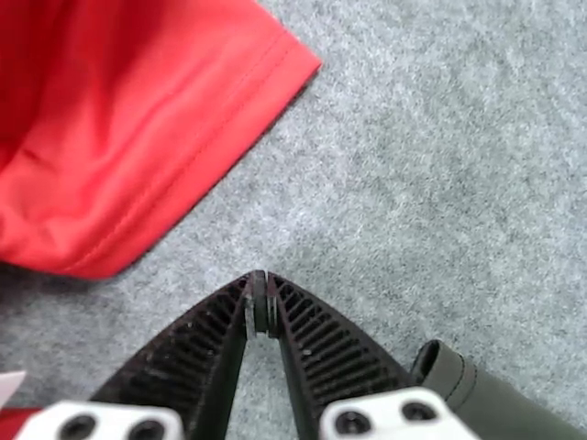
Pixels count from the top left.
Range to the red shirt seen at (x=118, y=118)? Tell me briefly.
It's 5.7 inches away.
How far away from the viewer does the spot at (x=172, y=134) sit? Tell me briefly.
Maybe 5.7 inches.
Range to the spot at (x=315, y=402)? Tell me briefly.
Roughly 3.1 inches.
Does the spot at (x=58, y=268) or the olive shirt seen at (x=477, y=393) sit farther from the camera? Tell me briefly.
I think the olive shirt seen at (x=477, y=393).
